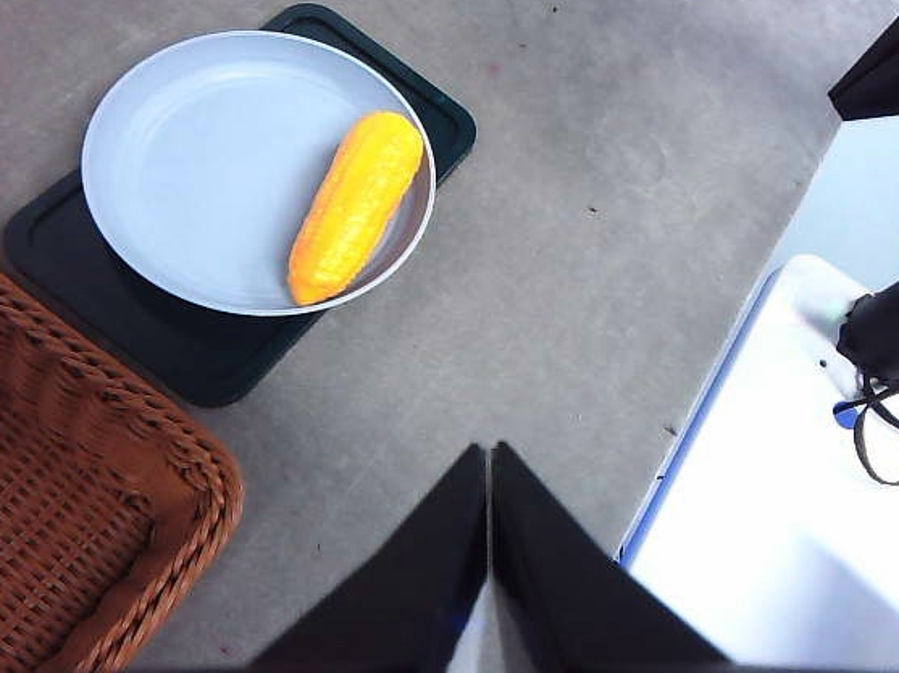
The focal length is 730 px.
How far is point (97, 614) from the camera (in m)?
0.330
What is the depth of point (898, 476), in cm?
49.9
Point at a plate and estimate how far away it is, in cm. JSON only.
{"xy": [210, 144], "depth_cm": 47.1}
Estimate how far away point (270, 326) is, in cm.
42.9
